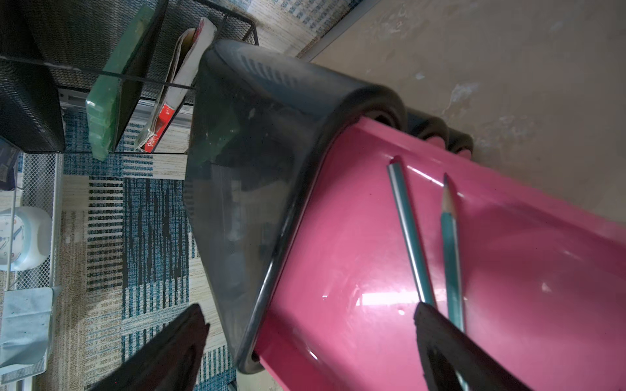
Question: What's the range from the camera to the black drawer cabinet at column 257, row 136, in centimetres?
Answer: 12.3cm

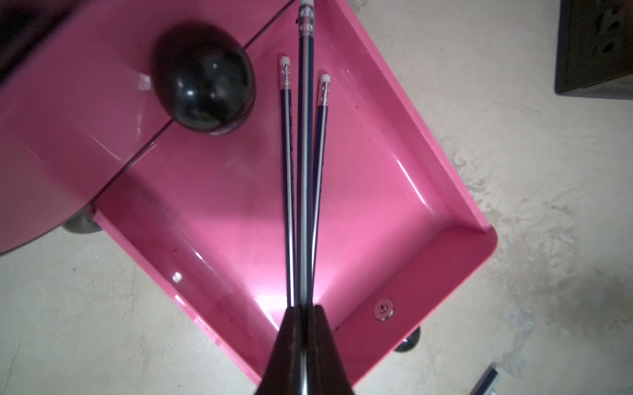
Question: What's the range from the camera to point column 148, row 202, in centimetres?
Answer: 14.2cm

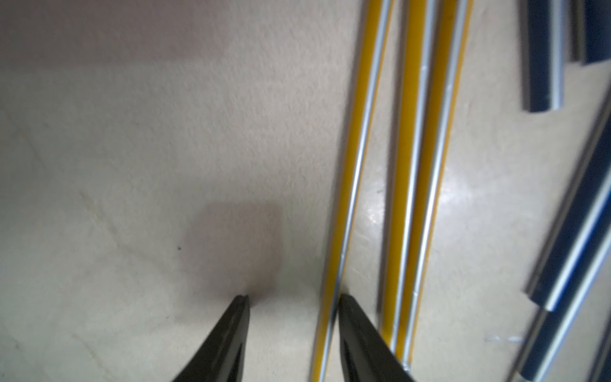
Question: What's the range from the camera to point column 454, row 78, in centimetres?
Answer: 6.4cm

